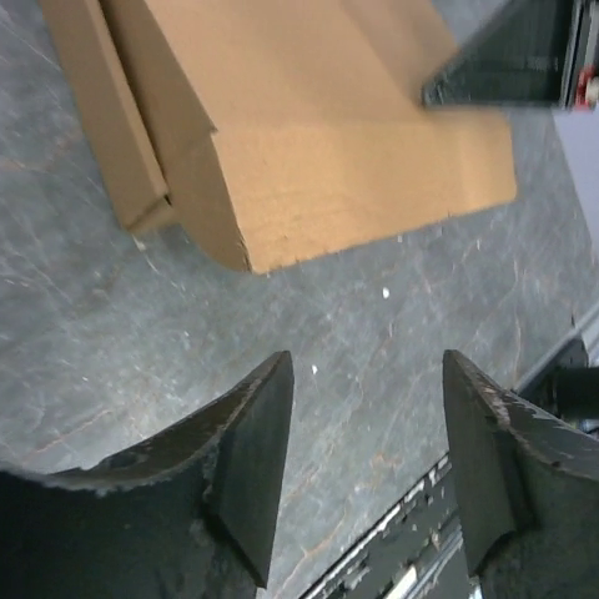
### The box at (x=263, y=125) is to the right of the end effector, true? Write 1 for yes and 0 for no.
0

### Would the hand remain short of the box following a 6 centimetres forward move along its axis? Write 1 for yes and 0 for no.
1

